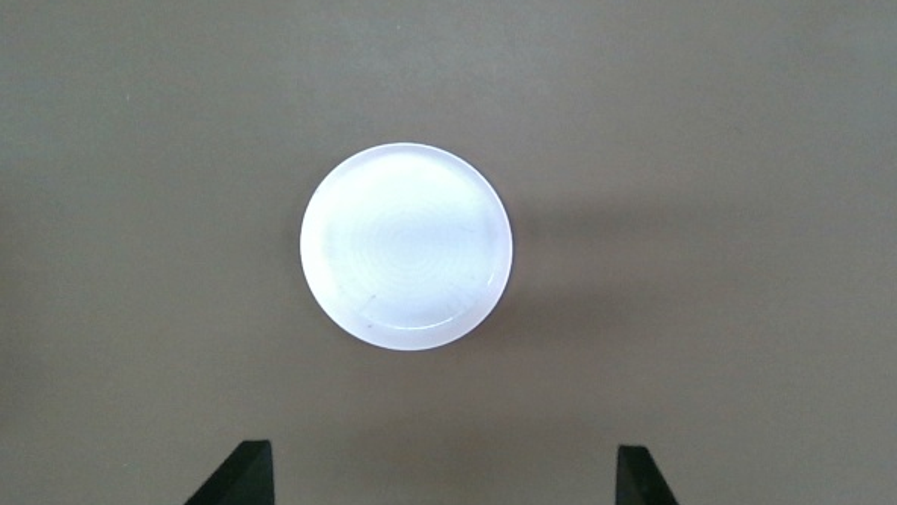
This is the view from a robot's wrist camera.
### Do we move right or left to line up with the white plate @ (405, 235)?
Left

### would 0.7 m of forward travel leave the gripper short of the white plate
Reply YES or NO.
NO

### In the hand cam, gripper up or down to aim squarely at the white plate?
Up

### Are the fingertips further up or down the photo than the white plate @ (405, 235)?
Down

